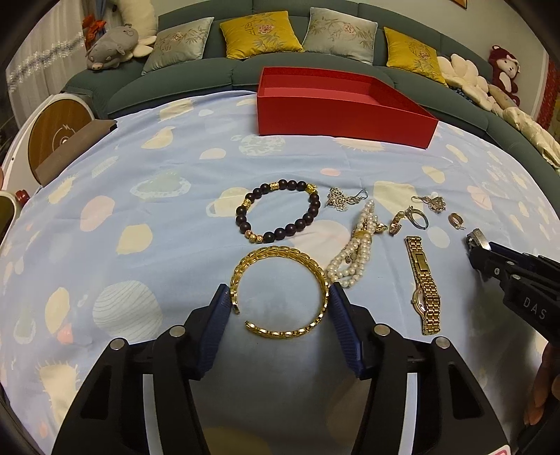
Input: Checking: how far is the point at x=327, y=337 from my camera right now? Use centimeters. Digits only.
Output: 10.7
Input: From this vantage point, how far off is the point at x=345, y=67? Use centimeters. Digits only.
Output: 71.2
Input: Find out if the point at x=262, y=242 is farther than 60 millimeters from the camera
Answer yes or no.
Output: Yes.
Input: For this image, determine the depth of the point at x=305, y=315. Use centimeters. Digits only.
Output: 11.5
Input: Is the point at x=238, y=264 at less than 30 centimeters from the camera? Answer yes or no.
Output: Yes.
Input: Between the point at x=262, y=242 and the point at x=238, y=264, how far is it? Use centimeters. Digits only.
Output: 2.2
